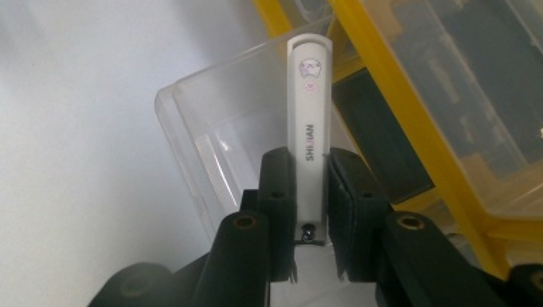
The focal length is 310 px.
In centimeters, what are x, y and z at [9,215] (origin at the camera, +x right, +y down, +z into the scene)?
(-20.0, 4.7, 24.0)

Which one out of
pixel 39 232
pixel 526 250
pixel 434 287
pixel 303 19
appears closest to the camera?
pixel 434 287

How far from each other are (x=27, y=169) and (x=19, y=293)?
0.09 metres

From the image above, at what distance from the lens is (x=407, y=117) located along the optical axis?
133mm

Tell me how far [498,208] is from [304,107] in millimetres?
90

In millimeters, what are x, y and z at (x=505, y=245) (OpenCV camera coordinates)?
(91, 35, 116)

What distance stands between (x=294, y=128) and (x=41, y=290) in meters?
0.25

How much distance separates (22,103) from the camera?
256 mm

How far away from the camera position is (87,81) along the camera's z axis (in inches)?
10.17

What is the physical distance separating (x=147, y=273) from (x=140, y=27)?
260 millimetres

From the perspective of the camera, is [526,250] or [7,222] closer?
[526,250]

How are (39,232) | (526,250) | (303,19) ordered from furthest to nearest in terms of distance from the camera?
(39,232) → (303,19) → (526,250)

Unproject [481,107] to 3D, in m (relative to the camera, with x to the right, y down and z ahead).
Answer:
(0.076, -0.017, 0.109)

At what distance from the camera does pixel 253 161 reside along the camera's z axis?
0.802ft

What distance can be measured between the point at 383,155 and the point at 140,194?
19.0cm

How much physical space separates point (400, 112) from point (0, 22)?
0.33 m

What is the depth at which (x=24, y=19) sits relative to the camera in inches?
10.58

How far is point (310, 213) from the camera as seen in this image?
9.0 cm

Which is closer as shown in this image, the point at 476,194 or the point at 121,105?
the point at 476,194

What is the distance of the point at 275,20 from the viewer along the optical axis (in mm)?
239

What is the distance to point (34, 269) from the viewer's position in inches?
9.18

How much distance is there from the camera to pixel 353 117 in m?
0.24
